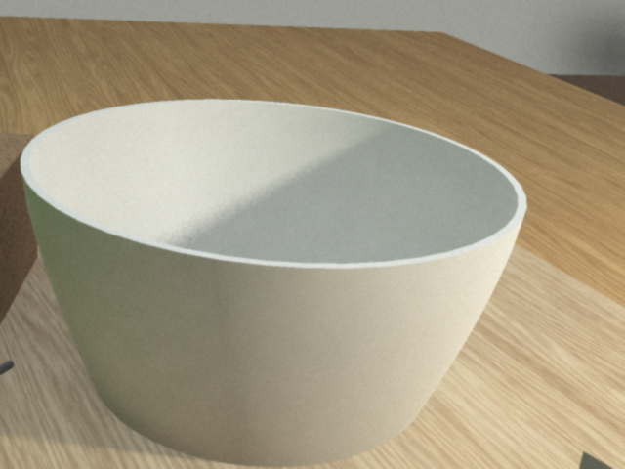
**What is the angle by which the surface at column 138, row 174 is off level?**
76 deg

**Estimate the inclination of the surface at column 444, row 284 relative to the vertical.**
7 deg

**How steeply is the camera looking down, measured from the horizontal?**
22 deg

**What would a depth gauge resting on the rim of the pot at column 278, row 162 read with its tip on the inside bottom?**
4.2 inches

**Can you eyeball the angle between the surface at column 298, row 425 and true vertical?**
19 deg

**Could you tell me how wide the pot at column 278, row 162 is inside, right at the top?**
8.8 inches

